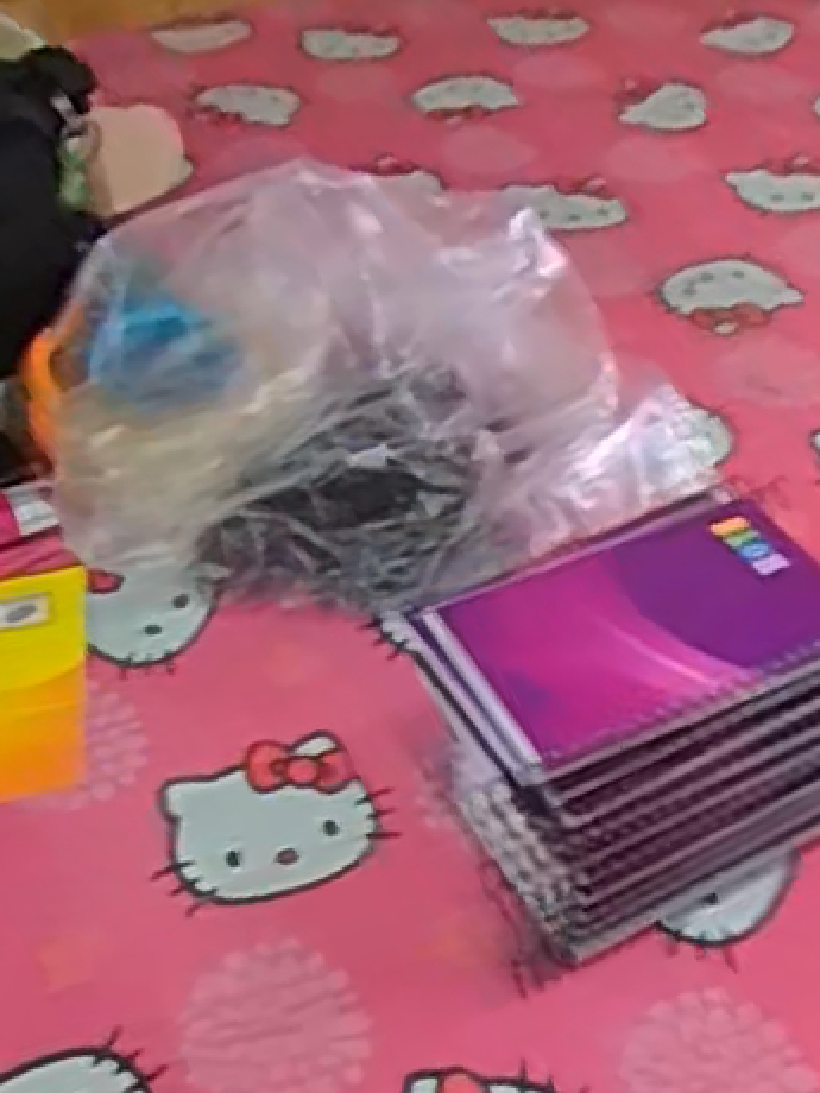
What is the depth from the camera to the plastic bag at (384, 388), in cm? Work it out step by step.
Edge pixels: (57, 344), (716, 453)
Physical span across the line of sight ≈ 32.7 cm
Apparent span = √((716 - 57)² + (453 - 344)²) = 668 px
Focal length ≈ 1440 px
Depth = focal length × physical span / apparent span = 1440 × 32.7 / 668 = 70.5 cm
